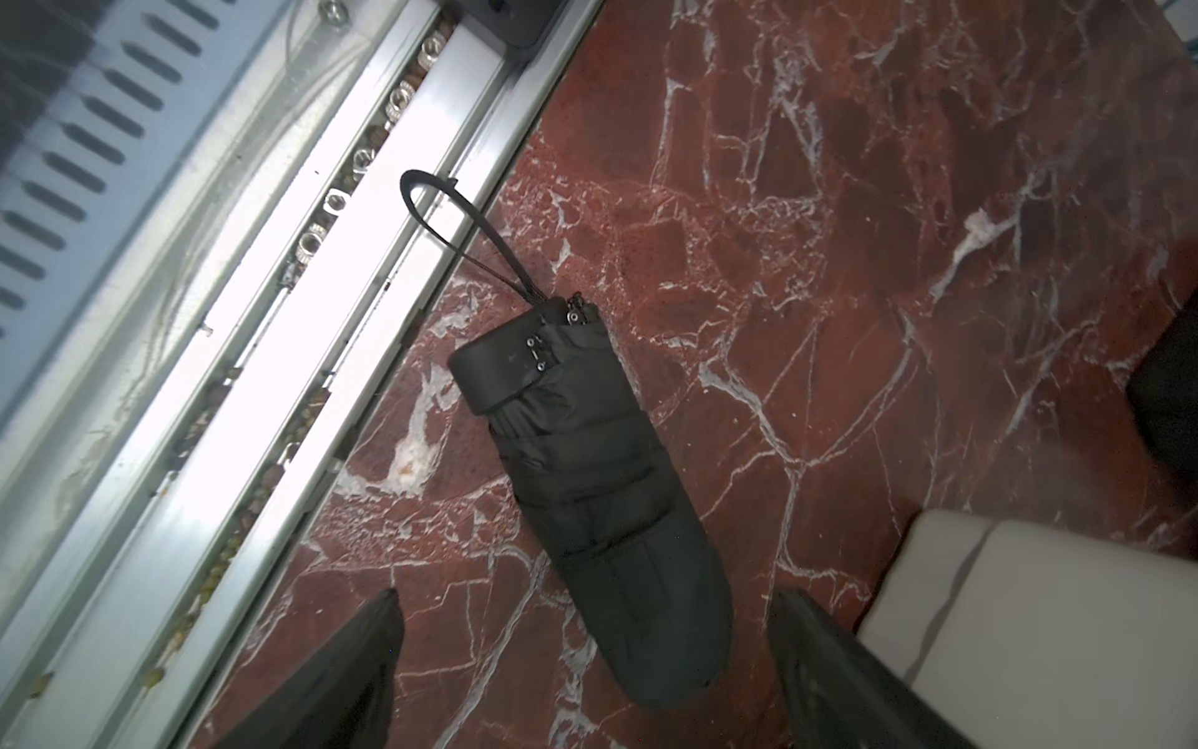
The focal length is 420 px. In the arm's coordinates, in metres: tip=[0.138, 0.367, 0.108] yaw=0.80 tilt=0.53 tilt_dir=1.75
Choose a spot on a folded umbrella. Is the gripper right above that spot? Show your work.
Folded umbrella: at (596, 493)
Spot straight below the gripper: (536, 509)
Gap right in the picture ≈ 0.021 m
Gap up in the picture ≈ 0.005 m
Picture right, in the arm's axes = (cos(yaw), sin(yaw)) = (cos(0.80), sin(0.80)) = (0.697, 0.717)
Picture up, in the arm's axes = (-sin(yaw), cos(yaw)) = (-0.717, 0.697)
Move = gap right * picture right + gap up * picture up = 0.021 * (0.697, 0.717) + 0.005 * (-0.717, 0.697) = (0.011, 0.019) m
Target = tip + move = (0.138, 0.367) + (0.011, 0.019) = (0.149, 0.386) m
Length of the move = sqrt(0.011^2 + 0.019^2) = 0.022 m
Lined up (within 0.02 m)? 0.022 >= 0.02, so no
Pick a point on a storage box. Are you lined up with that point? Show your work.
Storage box: at (1038, 616)
Spot straight below the gripper: (536, 509)
Gap right in the picture ≈ 0.204 m
Gap up in the picture ≈ -0.048 m
Picture right, in the arm's axes = (cos(yaw), sin(yaw)) = (cos(0.80), sin(0.80)) = (0.697, 0.717)
Picture up, in the arm's axes = (-sin(yaw), cos(yaw)) = (-0.717, 0.697)
Move = gap right * picture right + gap up * picture up = 0.204 * (0.697, 0.717) + (-0.048) * (-0.717, 0.697) = (0.177, 0.113) m
Target = tip + move = (0.138, 0.367) + (0.177, 0.113) = (0.315, 0.480) m
Length of the move = sqrt(0.177^2 + 0.113^2) = 0.210 m
Lined up (within 0.02 m)? 0.210 >= 0.02, so no
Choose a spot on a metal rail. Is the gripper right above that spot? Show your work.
Metal rail: at (363, 273)
Spot straight below the gripper: (536, 509)
Gap right in the picture ≈ -0.062 m
Gap up in the picture ≈ 0.083 m
Picture right, in the arm's axes = (cos(yaw), sin(yaw)) = (cos(0.80), sin(0.80)) = (0.697, 0.717)
Picture up, in the arm's axes = (-sin(yaw), cos(yaw)) = (-0.717, 0.697)
Move = gap right * picture right + gap up * picture up = -0.062 * (0.697, 0.717) + 0.083 * (-0.717, 0.697) = (-0.103, 0.013) m
Target = tip + move = (0.138, 0.367) + (-0.103, 0.013) = (0.035, 0.380) m
Length of the move = sqrt((-0.103)^2 + 0.013^2) = 0.104 m
Lined up (within 0.02 m)? 0.104 >= 0.02, so no
